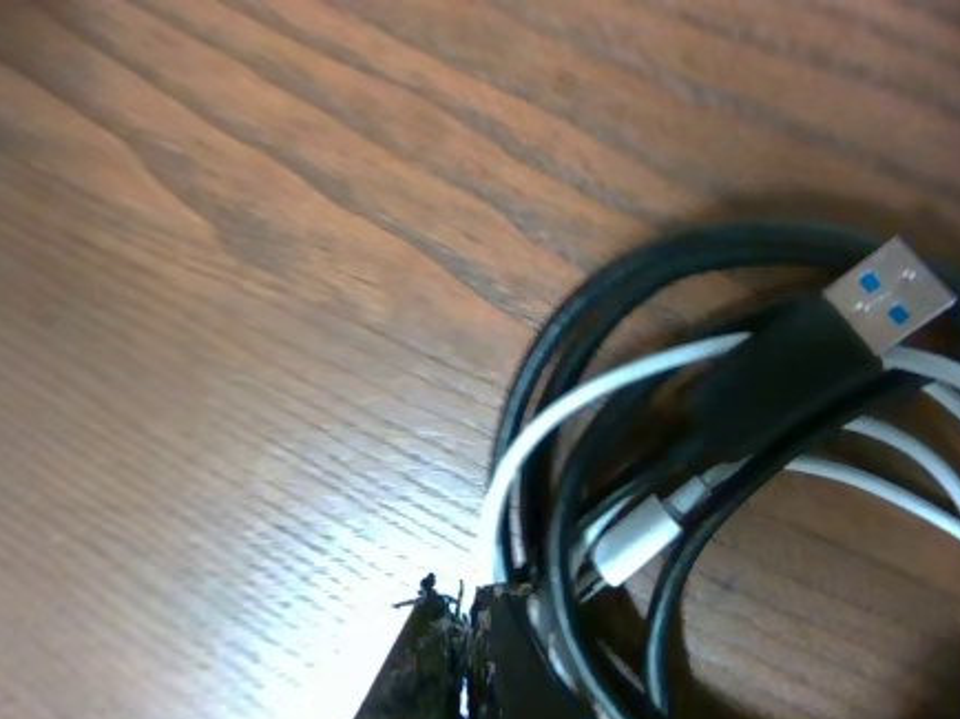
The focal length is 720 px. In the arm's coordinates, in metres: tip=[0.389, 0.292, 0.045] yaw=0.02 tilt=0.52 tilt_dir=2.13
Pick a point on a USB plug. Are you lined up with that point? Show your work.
USB plug: at (888, 290)
Where the gripper would land: (515, 578)
Gap right in the image ≈ 0.059 m
Gap up in the image ≈ 0.050 m
Image right, in the arm's axes = (cos(yaw), sin(yaw)) = (cos(0.02), sin(0.02)) = (1.000, 0.020)
Image up, in the arm's axes = (-sin(yaw), cos(yaw)) = (-0.020, 1.000)
Move = gap right × image right + gap up × image up = 0.059 × (1.000, 0.020) + 0.050 × (-0.020, 1.000) = (0.058, 0.051) m
Goal = tip + move = (0.389, 0.292) + (0.058, 0.051) = (0.447, 0.343) m
Length of the move = √(0.058² + 0.051²) = 0.077 m
Lined up (within 0.02 m)? 0.077 ≥ 0.02, so no
